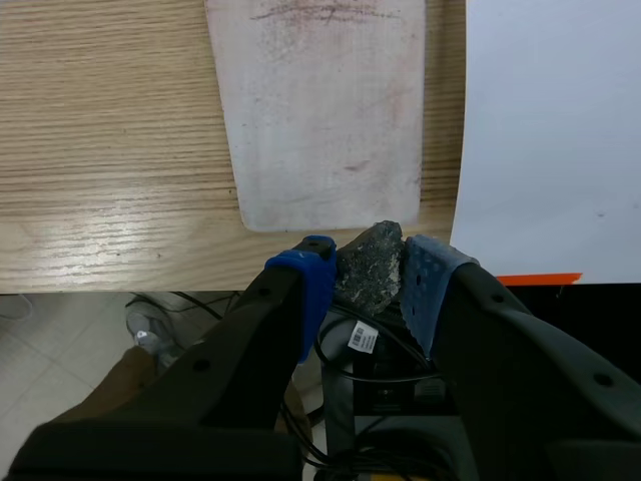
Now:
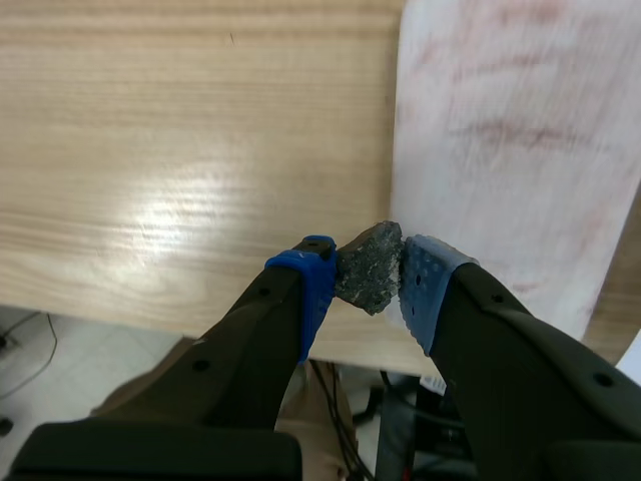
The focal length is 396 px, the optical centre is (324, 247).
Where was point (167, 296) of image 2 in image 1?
[38, 247]
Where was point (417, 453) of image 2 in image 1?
[356, 418]
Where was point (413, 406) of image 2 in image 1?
[350, 374]
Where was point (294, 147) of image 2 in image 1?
[130, 63]
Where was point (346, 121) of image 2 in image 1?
[172, 30]
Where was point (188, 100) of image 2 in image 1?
[14, 24]
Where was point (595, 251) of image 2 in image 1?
[406, 119]
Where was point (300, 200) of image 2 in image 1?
[148, 119]
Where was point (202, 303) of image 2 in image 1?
[76, 248]
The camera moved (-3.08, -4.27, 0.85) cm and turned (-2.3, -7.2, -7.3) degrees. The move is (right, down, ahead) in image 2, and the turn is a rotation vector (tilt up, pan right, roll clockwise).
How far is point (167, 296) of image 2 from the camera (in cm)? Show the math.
Match in image 1: (38, 247)
Lens distortion: small
Without the rotation = (38, 247) rotated by (2.3, 7.2, 7.3) degrees = (110, 201)
Parallax in y = 201 - 296 = -95 px
Pixels from centre = 201 - 247 = -46 px
Depth = (focal length * move down - pixels from centre * move ahead) / parallax = (396 * (-4.27) - (-46) * 0.85) / (-95) = (-1690.92 - (-39.1)) / (-95) = -1651.82 / (-95) = 17.4 cm
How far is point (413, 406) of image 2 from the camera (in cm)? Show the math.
Match in image 1: (350, 374)
Lens distortion: small
Without the rotation = (350, 374) rotated by (2.3, 7.2, 7.3) degrees = (384, 364)
Parallax in y = 364 - 406 = -42 px
Pixels from centre = 364 - 247 = 117 px
Depth = (focal length * move down - pixels from centre * move ahead) / parallax = (396 * (-4.27) - 117 * 0.85) / (-42) = (-1690.92 - 99.45) / (-42) = -1790.37 / (-42) = 42.6 cm
